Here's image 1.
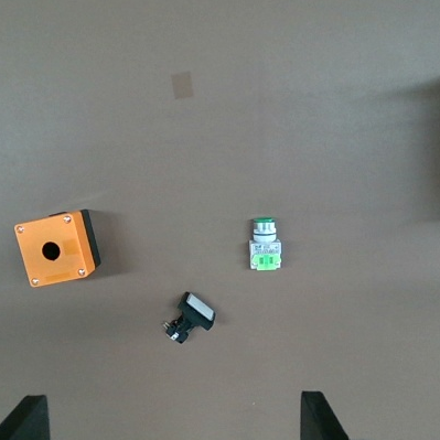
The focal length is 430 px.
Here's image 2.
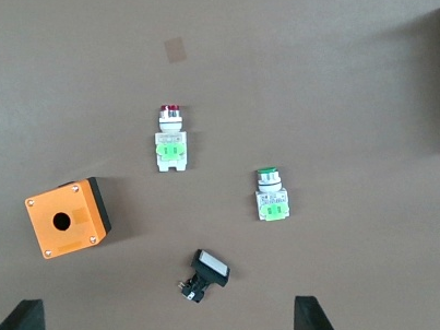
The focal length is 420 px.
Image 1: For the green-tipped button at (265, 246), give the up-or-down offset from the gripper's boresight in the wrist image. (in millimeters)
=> up 25
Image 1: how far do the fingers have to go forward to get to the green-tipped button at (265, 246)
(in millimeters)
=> 365
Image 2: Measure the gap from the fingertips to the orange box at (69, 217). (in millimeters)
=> 373
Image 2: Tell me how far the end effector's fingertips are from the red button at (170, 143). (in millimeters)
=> 368
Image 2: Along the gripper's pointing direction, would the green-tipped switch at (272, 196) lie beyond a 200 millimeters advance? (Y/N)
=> Y
